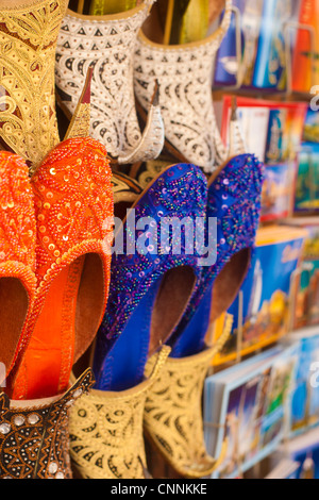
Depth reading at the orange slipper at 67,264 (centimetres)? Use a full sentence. The distance between the lens and the orange slipper at 67,264 is 75.3 cm.
